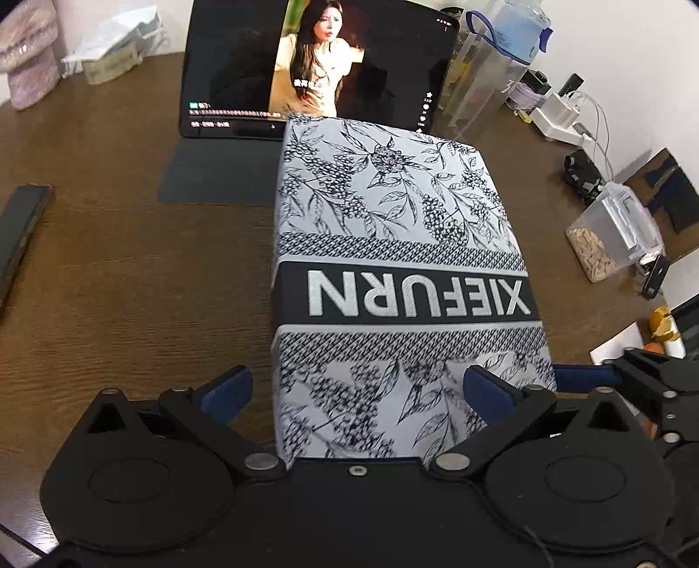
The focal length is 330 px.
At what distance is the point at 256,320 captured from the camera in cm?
23.3

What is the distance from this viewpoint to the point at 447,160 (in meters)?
0.215

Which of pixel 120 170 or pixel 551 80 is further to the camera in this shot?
pixel 551 80

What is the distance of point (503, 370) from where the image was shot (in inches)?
6.15

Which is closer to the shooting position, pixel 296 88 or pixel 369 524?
pixel 369 524

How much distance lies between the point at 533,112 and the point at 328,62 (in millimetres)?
519

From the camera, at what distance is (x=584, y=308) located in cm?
34.9

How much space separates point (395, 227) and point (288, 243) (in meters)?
0.060

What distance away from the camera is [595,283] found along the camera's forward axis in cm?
37.8

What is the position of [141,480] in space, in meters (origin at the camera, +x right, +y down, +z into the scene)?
(-0.041, 0.037, 0.045)

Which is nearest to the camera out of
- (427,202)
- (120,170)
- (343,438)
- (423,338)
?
(343,438)

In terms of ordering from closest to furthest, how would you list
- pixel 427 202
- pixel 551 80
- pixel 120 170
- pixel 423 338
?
pixel 423 338 < pixel 427 202 < pixel 120 170 < pixel 551 80

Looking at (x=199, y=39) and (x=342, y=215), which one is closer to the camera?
(x=342, y=215)

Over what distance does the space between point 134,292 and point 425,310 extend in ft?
0.723

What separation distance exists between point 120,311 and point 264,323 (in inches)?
4.82

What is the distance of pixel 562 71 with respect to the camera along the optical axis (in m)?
0.484

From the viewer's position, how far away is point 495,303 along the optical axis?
172 millimetres

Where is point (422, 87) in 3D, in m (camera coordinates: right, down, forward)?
(0.074, -0.214, 0.278)

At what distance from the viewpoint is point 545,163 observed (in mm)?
476

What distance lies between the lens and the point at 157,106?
300mm

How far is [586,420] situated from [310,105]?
0.333m

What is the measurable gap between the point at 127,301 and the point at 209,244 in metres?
0.085

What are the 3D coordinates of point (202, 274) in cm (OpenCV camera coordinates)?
(-11.8, -1.5, 23.5)
